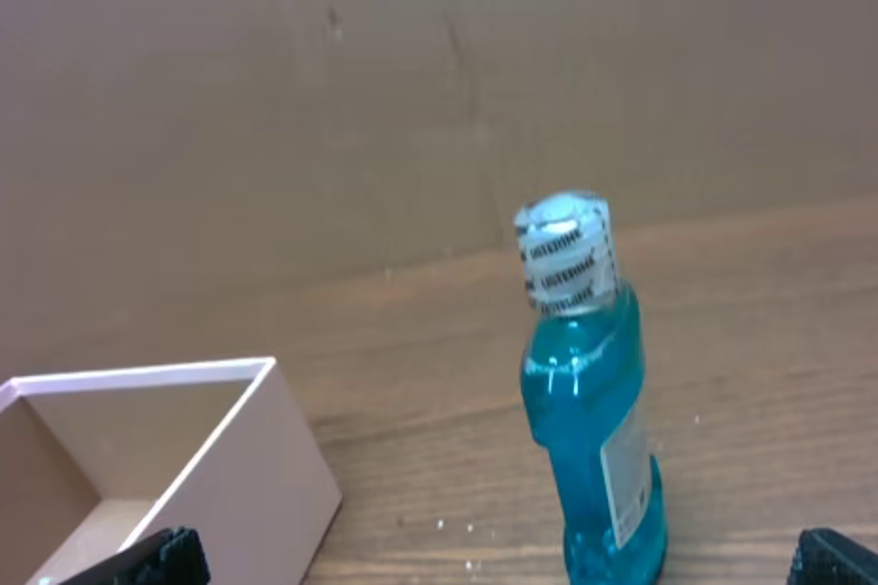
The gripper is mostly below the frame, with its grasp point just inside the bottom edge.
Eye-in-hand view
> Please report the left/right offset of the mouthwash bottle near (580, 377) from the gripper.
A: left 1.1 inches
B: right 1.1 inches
B
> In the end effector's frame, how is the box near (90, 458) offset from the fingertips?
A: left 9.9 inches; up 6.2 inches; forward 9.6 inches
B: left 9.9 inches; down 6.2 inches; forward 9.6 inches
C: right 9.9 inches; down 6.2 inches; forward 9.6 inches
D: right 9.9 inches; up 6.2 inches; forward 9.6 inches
B
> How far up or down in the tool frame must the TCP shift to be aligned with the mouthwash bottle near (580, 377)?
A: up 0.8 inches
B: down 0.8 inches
B
